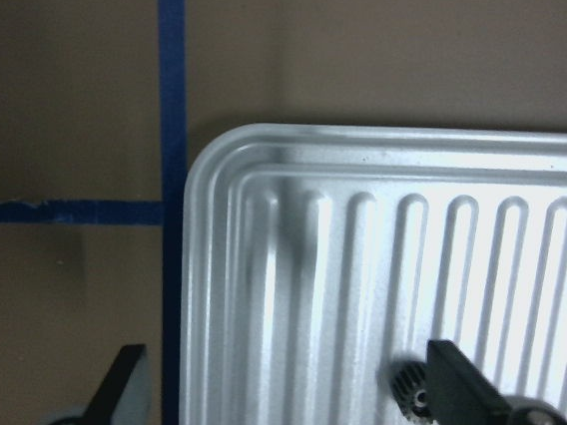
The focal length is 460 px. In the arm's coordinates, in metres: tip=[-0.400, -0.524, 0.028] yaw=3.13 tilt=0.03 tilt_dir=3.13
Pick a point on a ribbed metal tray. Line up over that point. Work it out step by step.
Ribbed metal tray: pixel (343, 245)
Going straight down, the gripper lands at: (275, 314)
Offset right in the image ≈ 0.029 m
Offset up in the image ≈ 0.028 m
Image right, in the arm's axes = (cos(yaw), sin(yaw)) = (cos(3.13), sin(3.13)) = (-1.000, 0.012)
Image up, in the arm's axes = (-sin(yaw), cos(yaw)) = (-0.012, -1.000)
Move = offset right * image right + offset up * image up = 0.029 * (-1.000, 0.012) + 0.028 * (-0.012, -1.000) = (-0.029, -0.028) m
New position = tip + move = (-0.400, -0.524) + (-0.029, -0.028) = (-0.429, -0.552) m
Length of the move = sqrt((-0.029)^2 + (-0.028)^2) = 0.040 m
Lined up before moving (within 0.02 m)? 0.040 >= 0.02, so no
